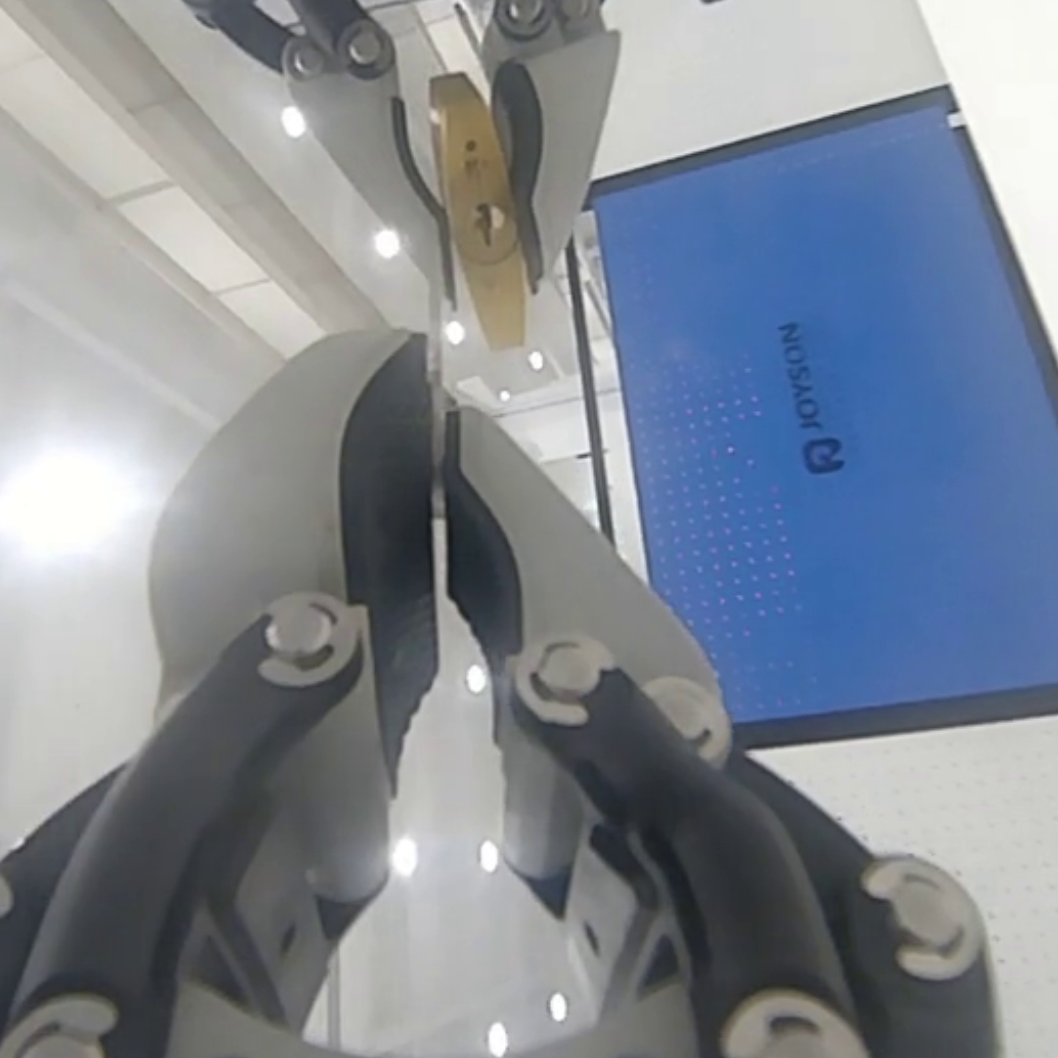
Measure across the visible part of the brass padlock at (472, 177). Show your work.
Real size ≈ 4.9 cm
Edges: (452, 73), (507, 351)
Size in the image = √((507 − 452)² + (351 − 73)²) = 283 px
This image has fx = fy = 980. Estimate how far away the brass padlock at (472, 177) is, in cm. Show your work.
Distance = focal length × real size / size in the image = 980 × 4.9 / 283 = 17.0 cm
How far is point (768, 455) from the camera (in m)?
2.25
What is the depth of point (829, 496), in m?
2.17
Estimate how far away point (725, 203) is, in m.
2.52
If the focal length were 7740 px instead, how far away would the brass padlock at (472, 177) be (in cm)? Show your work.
Distance = focal length × real size / size in the image = 7740 × 4.9 / 283 = 134.0 cm
